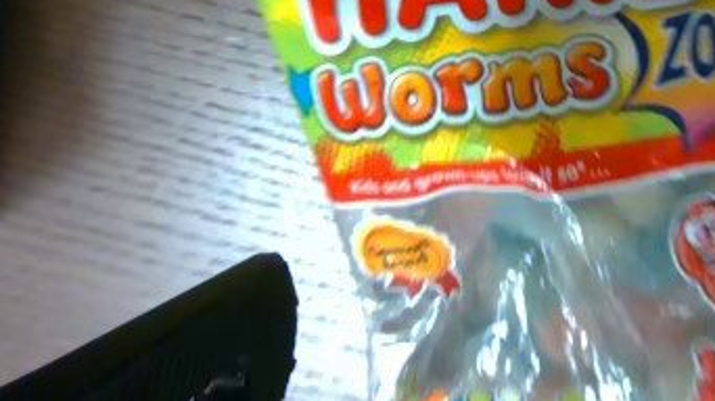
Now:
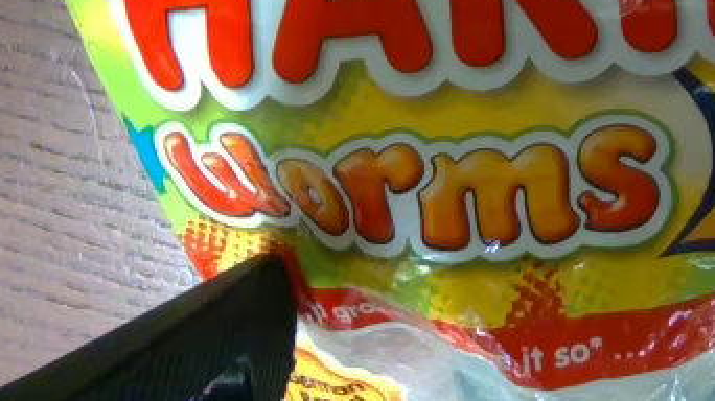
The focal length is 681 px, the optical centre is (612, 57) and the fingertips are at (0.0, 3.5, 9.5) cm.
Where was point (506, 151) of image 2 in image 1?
[528, 57]
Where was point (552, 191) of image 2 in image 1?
[553, 77]
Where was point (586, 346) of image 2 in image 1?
[574, 165]
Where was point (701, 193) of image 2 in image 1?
[633, 77]
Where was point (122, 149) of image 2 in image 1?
[266, 104]
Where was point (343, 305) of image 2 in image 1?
[422, 177]
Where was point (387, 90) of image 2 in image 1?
[463, 30]
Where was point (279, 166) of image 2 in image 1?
[397, 78]
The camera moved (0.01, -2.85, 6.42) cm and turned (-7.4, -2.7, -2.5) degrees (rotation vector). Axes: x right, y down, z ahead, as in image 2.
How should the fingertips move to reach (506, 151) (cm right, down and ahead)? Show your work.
In image 1: (528, 57)
Lens distortion: small
Without the rotation = (528, 57) rotated by (7.4, 2.7, 2.5) degrees = (562, -34)
Shift in y = -34 - 151 = -185 px
Pixels from centre = -34 - 57 = -91 px
Depth = (focal length · move down - pixels from centre · move ahead) / shift = (681 · (-2.85) - (-91) · 6.42) / (-185) = (-1940.85 - (-584.22)) / (-185) = -1356.63 / (-185) = 7.3 cm
Right of the camera = (x - centre x) · depth / focal length = (506 - 612) · 7.3 / 681 = -1.1 cm
Down from the camera = (y - centre y) · depth / focal length = (151 - 57) · 7.3 / 681 = 1.0 cm
From the fingertips = (right, down, depth) - fingertips = (-1.1, 1.0, 7.3) - (0.0, 3.5, 9.5) = (-1.1, -2.5, -2.2) cm
Between the fingers? no
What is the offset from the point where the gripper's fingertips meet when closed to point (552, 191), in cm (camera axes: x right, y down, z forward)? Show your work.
In image 1: (553, 77)
Lens distortion: small
Without the rotation = (553, 77) rotated by (7.4, 2.7, 2.5) degrees = (586, -13)
Shift in y = -13 - 191 = -204 px
Pixels from centre = -13 - 57 = -70 px
Depth = (focal length · move down - pixels from centre · move ahead) / shift = (681 · (-2.85) - (-70) · 6.42) / (-204) = (-1940.85 - (-449.4)) / (-204) = -1491.45 / (-204) = 7.3 cm
Right of the camera = (x - centre x) · depth / focal length = (552 - 612) · 7.3 / 681 = -0.6 cm
Down from the camera = (y - centre y) · depth / focal length = (191 - 57) · 7.3 / 681 = 1.4 cm
From the fingertips = (right, down, depth) - fingertips = (-0.6, 1.4, 7.3) - (0.0, 3.5, 9.5) = (-0.6, -2.1, -2.2) cm
Between the fingers? no
